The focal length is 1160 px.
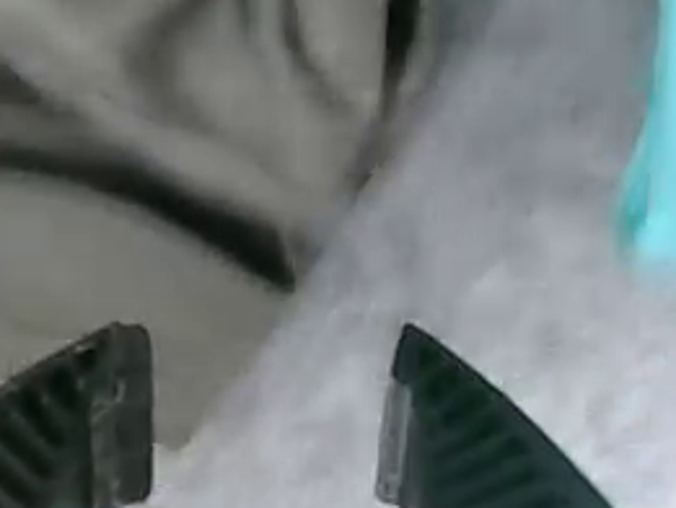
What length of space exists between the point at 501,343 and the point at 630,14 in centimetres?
6.5

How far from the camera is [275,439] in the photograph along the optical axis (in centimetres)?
22.8

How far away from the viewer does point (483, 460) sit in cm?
11.4

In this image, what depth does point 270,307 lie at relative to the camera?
205mm

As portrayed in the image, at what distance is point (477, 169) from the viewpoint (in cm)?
19.1

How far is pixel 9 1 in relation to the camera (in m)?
0.168

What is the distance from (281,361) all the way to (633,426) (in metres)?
0.066

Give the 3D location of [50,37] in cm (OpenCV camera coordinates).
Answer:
(-4.3, -3.2, 17.0)

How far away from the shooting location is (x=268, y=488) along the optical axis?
0.236 meters

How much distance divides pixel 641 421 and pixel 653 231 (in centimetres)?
9.3

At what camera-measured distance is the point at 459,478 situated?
112 mm

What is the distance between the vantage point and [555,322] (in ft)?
0.686

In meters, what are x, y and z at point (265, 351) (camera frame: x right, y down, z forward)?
(-0.013, 0.018, 0.214)

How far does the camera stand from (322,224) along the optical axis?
19.4 cm

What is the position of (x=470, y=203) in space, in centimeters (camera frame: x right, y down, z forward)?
(2.2, -0.8, 19.5)
